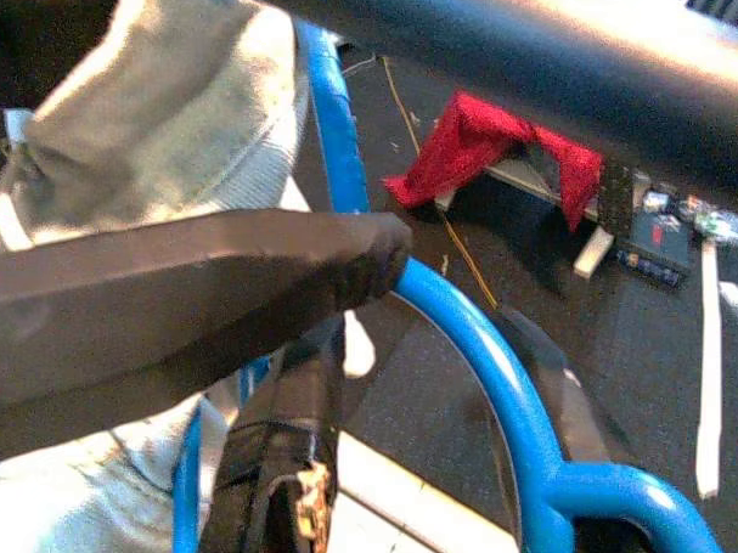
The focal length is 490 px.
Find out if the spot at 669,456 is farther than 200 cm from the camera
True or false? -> false
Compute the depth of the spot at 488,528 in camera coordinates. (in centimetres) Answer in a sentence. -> From the viewpoint of this photo, the spot at 488,528 is 88.2 cm away.
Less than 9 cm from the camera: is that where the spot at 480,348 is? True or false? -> true
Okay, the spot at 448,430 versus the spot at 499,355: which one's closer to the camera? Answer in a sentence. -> When the spot at 448,430 and the spot at 499,355 are compared by distance to the camera, the closer is the spot at 499,355.
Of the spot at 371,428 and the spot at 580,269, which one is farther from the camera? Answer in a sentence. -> Of the spot at 580,269 and the spot at 371,428, the one with the larger depth is the spot at 580,269.
